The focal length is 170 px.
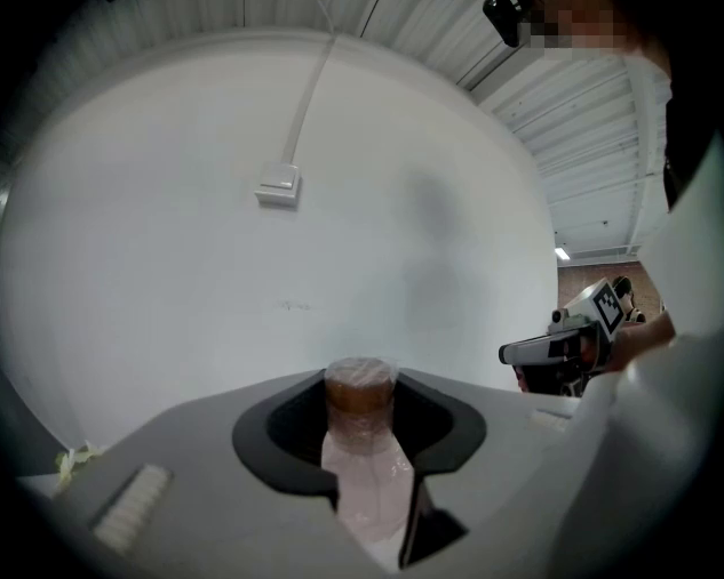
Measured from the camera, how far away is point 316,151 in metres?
0.363

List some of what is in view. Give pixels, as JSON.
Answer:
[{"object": "bottle", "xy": [364, 465]}]

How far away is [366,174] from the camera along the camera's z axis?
408mm

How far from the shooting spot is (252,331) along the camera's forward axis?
322 millimetres

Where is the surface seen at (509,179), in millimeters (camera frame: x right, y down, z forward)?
(839, -624, 699)

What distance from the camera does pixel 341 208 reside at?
38.7 centimetres

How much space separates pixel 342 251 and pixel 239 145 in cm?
38.6

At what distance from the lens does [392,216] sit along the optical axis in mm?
432

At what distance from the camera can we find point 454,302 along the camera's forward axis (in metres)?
0.502

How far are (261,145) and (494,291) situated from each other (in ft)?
2.939

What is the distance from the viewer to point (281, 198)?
0.311 meters

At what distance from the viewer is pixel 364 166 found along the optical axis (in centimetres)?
40.6

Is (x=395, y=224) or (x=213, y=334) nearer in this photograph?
(x=213, y=334)

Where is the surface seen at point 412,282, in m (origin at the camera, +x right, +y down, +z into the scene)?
(0.134, -0.018, 0.448)

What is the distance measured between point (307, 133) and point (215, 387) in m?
0.667

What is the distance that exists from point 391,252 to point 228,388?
50.6 centimetres

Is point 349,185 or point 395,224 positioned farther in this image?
point 395,224

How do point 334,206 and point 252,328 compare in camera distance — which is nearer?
point 252,328
